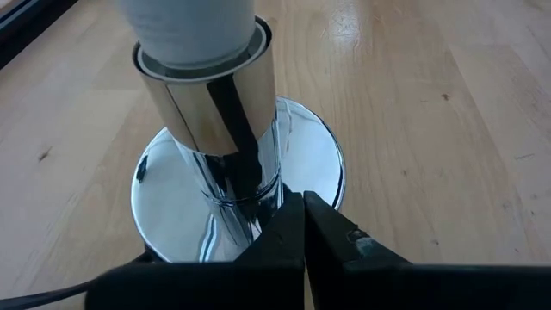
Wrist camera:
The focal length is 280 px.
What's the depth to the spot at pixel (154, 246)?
Approximately 116mm.
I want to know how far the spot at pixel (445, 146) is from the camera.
Approximately 144mm.
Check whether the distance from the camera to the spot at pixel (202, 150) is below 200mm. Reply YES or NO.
YES.
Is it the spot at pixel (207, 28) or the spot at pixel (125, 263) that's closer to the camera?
The spot at pixel (207, 28).
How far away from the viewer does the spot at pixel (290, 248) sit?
Approximately 64mm.
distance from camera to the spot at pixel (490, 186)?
Approximately 129mm.
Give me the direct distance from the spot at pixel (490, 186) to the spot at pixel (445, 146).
Approximately 27mm.
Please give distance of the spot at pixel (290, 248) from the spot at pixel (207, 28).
Approximately 52mm.
